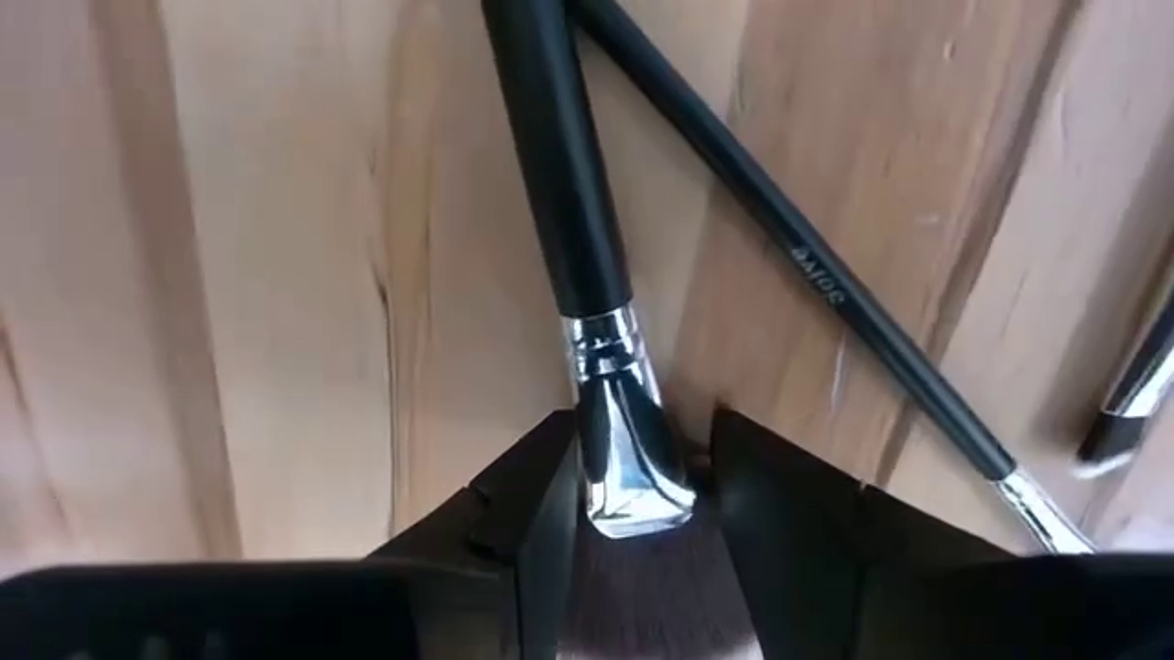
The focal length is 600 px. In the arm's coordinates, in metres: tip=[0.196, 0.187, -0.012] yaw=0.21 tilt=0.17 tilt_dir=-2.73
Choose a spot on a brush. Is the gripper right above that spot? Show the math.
Brush: pixel (586, 275)
Going straight down, the gripper lands at: (653, 431)
Gap right in the picture ≈ -0.010 m
Gap up in the picture ≈ 0.033 m
Picture right, in the arm's axes = (cos(yaw), sin(yaw)) = (cos(0.21), sin(0.21)) = (0.978, 0.208)
Picture up, in the arm's axes = (-sin(yaw), cos(yaw)) = (-0.208, 0.978)
Move = gap right × picture right + gap up × picture up = -0.010 × (0.978, 0.208) + 0.033 × (-0.208, 0.978) = (-0.017, 0.030) m
Target = tip + move = (0.196, 0.187) + (-0.017, 0.030) = (0.179, 0.217) m
Length of the move = √((-0.017)² + 0.030²) = 0.034 m
Lined up (within 0.02 m)? 0.034 ≥ 0.02, so no
